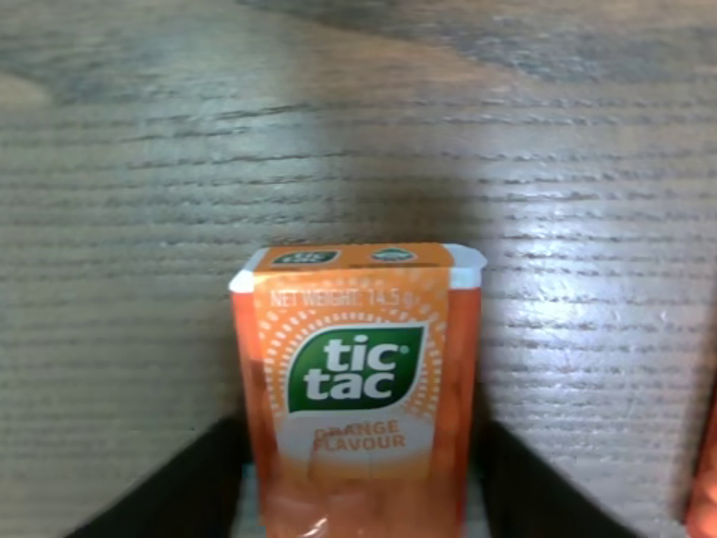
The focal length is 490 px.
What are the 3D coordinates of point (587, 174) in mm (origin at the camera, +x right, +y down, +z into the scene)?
(39, -16, 82)

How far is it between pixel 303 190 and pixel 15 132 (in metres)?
0.050

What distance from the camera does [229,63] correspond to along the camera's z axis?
0.076 m

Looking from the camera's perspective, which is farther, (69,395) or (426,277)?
(69,395)

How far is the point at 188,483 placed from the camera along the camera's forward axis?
0.070 meters

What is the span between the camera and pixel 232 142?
80mm

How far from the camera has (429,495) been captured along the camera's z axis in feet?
0.270

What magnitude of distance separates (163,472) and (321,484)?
0.027 meters

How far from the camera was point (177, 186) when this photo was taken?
82 millimetres

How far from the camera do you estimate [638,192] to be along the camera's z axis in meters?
0.082

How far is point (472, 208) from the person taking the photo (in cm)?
8.4

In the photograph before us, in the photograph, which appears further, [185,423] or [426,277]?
[185,423]

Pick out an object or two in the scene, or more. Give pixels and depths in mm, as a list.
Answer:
- orange box (360,380): 78 mm

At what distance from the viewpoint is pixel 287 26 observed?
0.076m

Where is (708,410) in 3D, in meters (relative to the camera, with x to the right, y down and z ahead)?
(0.068, 0.027, 0.094)

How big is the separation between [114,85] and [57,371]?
0.055m
